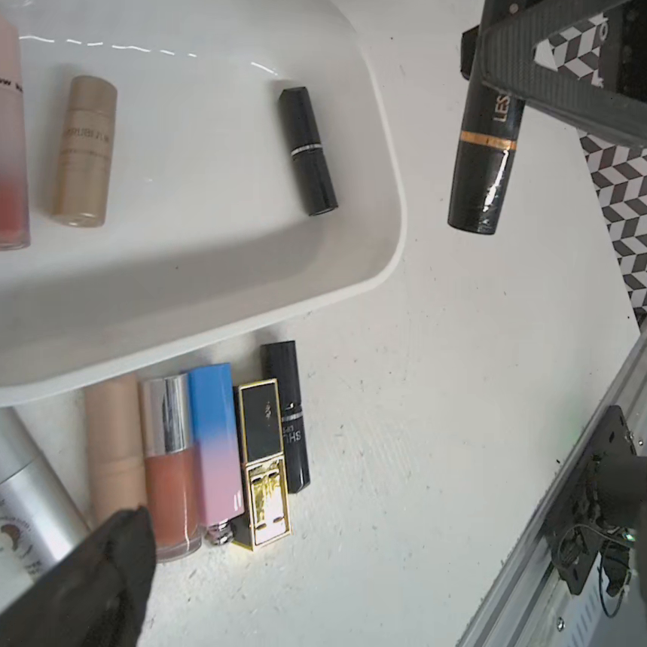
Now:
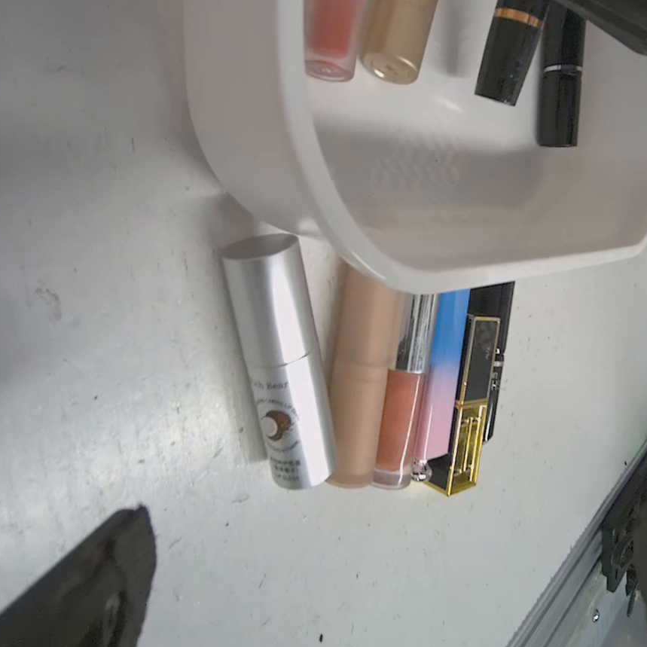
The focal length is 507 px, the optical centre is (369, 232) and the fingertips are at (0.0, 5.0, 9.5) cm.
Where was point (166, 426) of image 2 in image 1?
out of view
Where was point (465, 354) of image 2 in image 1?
[239, 420]
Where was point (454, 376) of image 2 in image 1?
[231, 442]
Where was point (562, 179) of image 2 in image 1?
[334, 236]
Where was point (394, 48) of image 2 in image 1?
[72, 207]
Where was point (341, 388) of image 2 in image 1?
[100, 485]
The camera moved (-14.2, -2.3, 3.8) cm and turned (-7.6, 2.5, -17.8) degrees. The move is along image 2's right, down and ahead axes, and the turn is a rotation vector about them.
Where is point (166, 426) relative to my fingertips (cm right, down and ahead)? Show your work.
Match in image 1: out of view, so can't triangulate
Depth by eye ≈ 15.1 cm
Right of the camera ≈ -6.1 cm
Down from the camera ≈ 5.4 cm
From the fingertips = (right, down, depth) - fingertips = (-6.1, 5.4, 15.1) - (0.0, 5.0, 9.5) = (-6.1, 0.4, 5.6) cm
Is that point where the fingertips would close? no
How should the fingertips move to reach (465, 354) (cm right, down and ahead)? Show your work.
Match in image 1: (239, 420)
Lens distortion: small
Corrected for the turn = (239, 420) rotated by (7.6, -2.5, 17.8) degrees = (180, 299)
Parallax in x = 180 - 465 = -285 px
Pixels from centre = 180 - 369 = -189 px
Depth = (focal length × move right - pixels from centre × move ahead) / parallax = (507 × (-14.2) - (-189) × 3.8) / (-285) = (-7199.4 - (-718.2)) / (-285) = -6481.2 / (-285) = 22.7 cm
Right of the camera ≈ 4.2 cm
Down from the camera ≈ 5.1 cm
From the fingertips = (right, down, depth) - fingertips = (4.2, 5.1, 22.7) - (0.0, 5.0, 9.5) = (4.2, 0.1, 13.2) cm
Is that point where the fingertips would close? no
